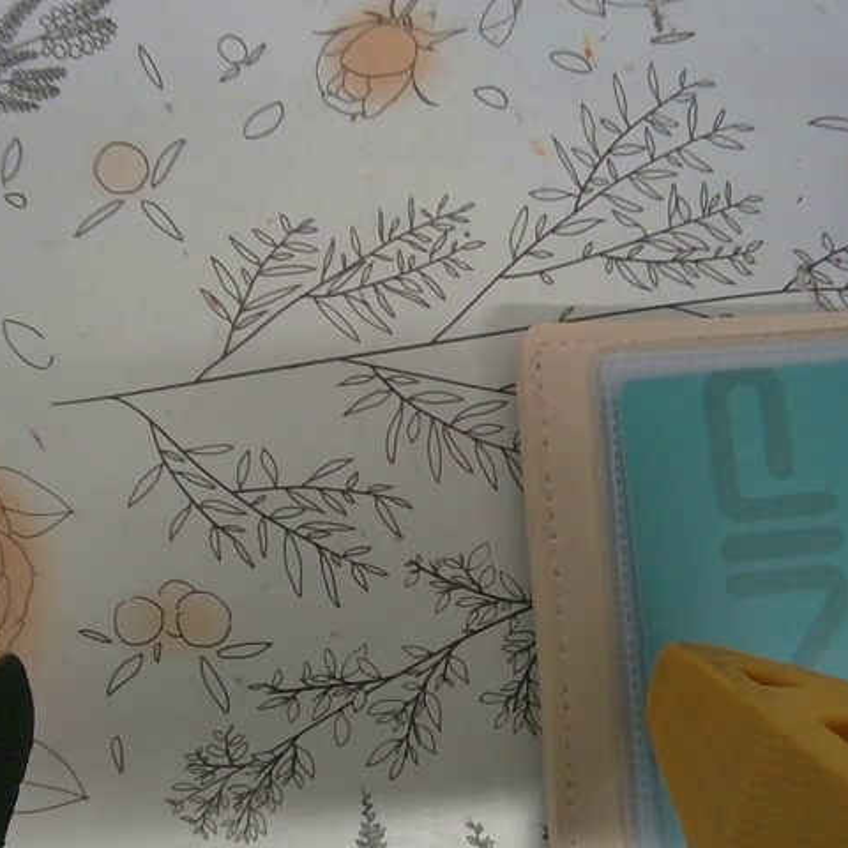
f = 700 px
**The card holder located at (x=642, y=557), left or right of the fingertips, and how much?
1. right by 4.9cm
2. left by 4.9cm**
1. right by 4.9cm

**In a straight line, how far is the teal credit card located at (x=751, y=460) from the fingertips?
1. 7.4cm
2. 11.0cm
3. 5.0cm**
1. 7.4cm

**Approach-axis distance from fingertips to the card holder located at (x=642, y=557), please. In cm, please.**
2.1cm.

